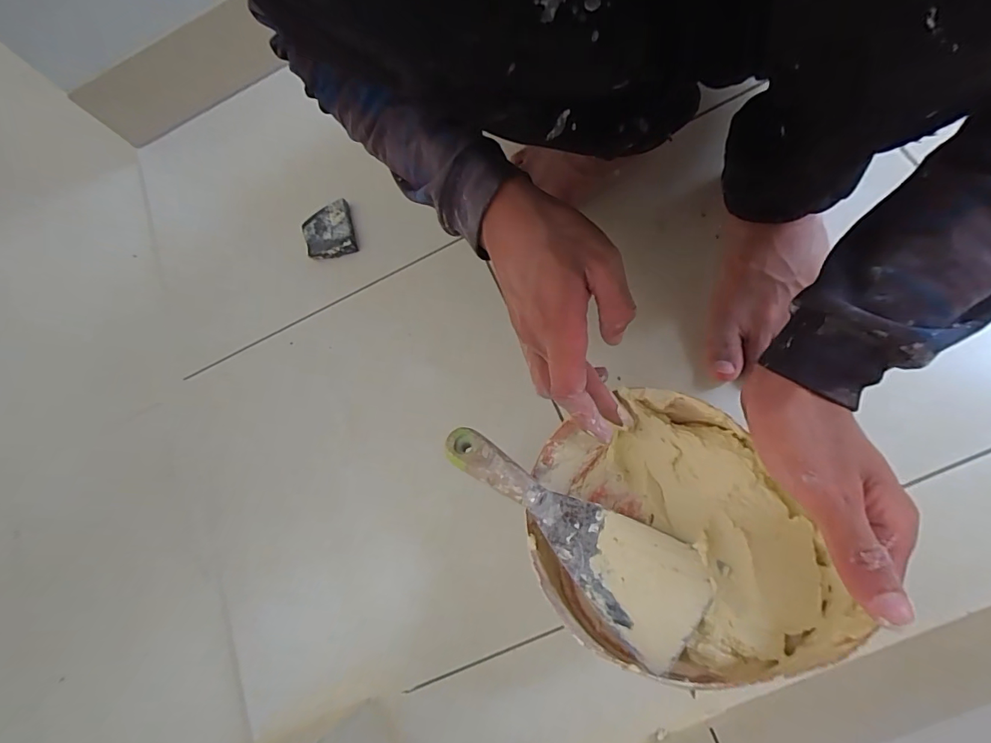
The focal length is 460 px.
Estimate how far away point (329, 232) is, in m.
0.547
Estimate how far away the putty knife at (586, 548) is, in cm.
30.8
